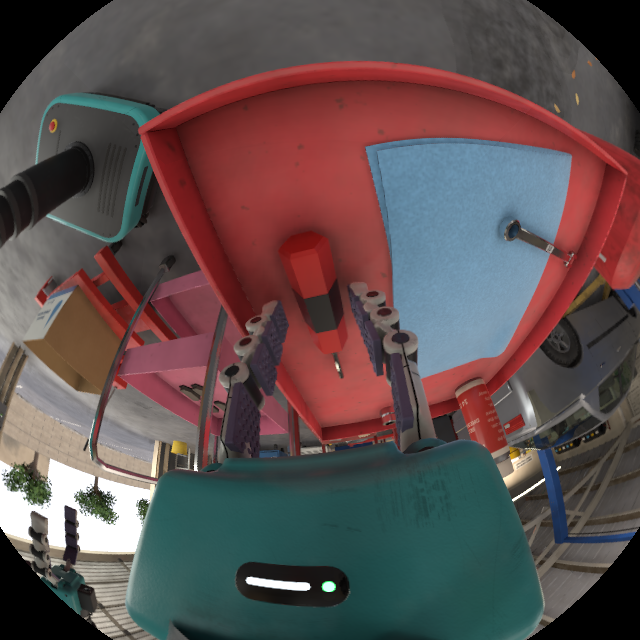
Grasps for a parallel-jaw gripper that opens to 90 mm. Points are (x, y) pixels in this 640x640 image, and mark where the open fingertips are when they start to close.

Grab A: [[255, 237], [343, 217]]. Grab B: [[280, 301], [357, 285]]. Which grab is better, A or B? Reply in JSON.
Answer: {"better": "B", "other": "slips"}

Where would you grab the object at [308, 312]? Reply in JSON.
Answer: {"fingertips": [[283, 301], [354, 286]]}

